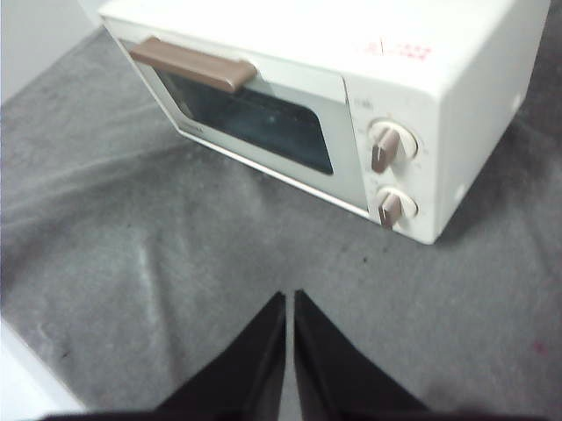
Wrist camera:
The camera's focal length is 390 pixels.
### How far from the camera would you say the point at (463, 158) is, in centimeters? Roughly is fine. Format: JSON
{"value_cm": 30}

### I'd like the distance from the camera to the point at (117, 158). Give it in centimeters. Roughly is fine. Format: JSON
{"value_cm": 58}

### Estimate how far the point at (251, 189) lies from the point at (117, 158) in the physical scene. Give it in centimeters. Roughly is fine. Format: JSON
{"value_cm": 23}

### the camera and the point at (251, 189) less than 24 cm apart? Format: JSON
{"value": false}

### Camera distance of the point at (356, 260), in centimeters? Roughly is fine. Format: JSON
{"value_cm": 39}

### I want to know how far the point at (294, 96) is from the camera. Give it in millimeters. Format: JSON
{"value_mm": 304}

